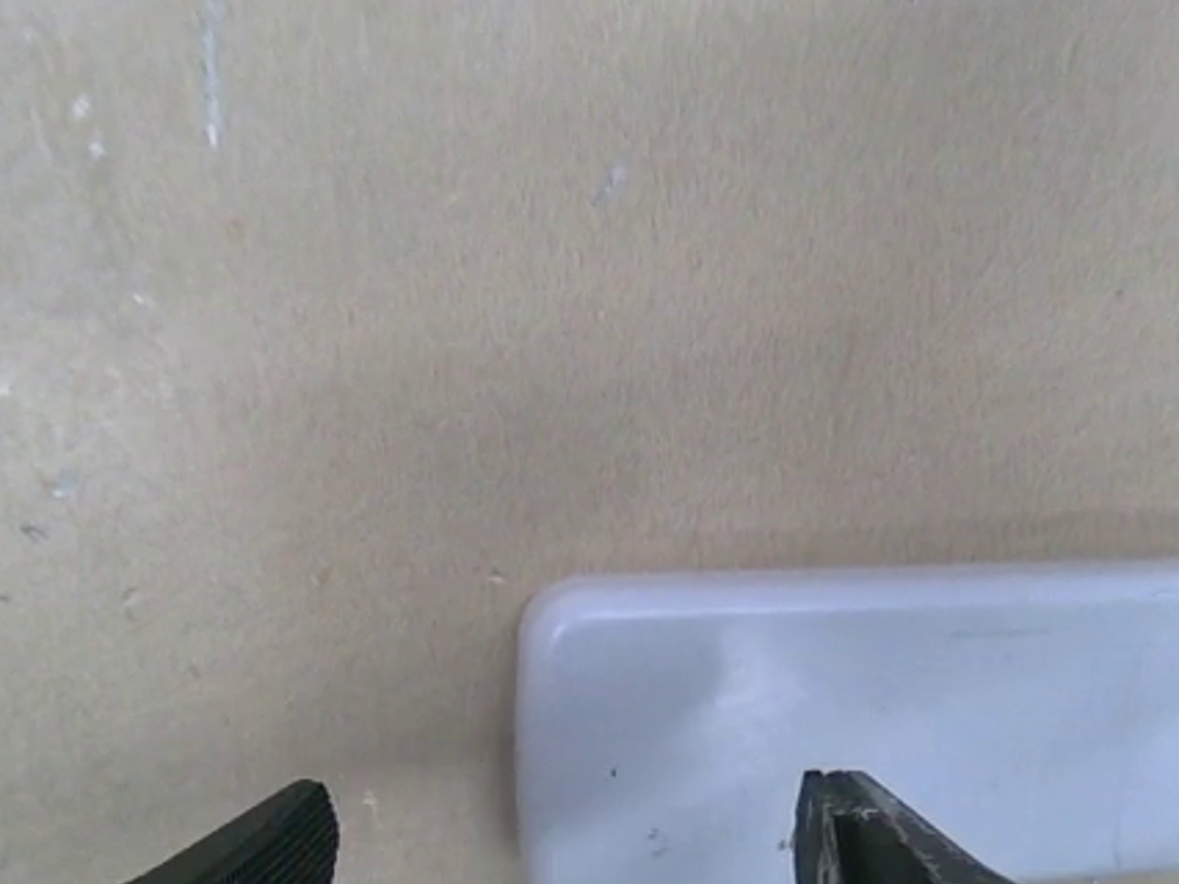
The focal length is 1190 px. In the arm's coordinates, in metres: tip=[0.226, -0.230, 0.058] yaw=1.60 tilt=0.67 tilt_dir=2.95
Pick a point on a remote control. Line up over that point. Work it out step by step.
Remote control: at (912, 733)
Where the gripper would land: (556, 726)
Gap right in the image ≈ 0.057 m
Gap up in the image ≈ -0.005 m
Image right, in the arm's axes = (cos(yaw), sin(yaw)) = (cos(1.60), sin(1.60)) = (-0.029, 1.000)
Image up, in the arm's axes = (-sin(yaw), cos(yaw)) = (-1.000, -0.029)
Move = gap right · image right + gap up · image up = 0.057 · (-0.029, 1.000) + (-0.005) · (-1.000, -0.029) = (0.003, 0.057) m
Target = tip + move = (0.226, -0.230) + (0.003, 0.057) = (0.229, -0.173) m
Distance to move = √(0.003² + 0.057²) = 0.057 m
Already lined up (within 0.02 m)? 0.057 ≥ 0.02, so no
